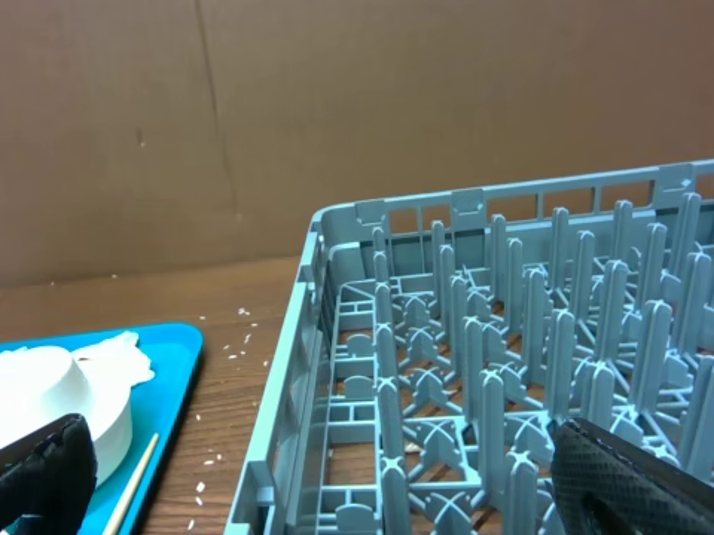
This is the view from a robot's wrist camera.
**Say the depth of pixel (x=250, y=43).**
52.5 centimetres

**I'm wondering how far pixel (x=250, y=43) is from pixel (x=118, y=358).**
36.2 centimetres

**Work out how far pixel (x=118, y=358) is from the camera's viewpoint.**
43.9 centimetres

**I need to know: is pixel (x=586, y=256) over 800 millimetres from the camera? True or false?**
False

